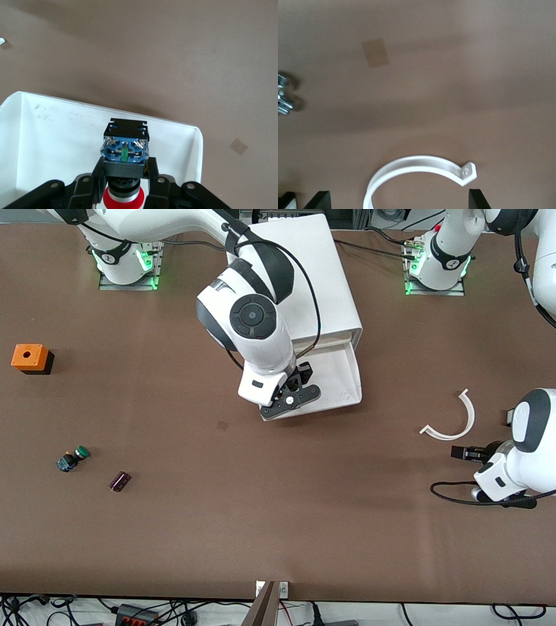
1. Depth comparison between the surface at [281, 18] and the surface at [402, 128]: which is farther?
surface at [402, 128]
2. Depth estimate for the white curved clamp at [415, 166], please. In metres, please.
0.296
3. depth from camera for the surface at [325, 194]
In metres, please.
0.143
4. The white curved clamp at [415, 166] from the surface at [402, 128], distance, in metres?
0.051
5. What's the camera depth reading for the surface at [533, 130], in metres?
0.300
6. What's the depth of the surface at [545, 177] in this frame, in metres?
0.332
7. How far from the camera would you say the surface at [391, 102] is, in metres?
0.282
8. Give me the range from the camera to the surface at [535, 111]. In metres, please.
0.289
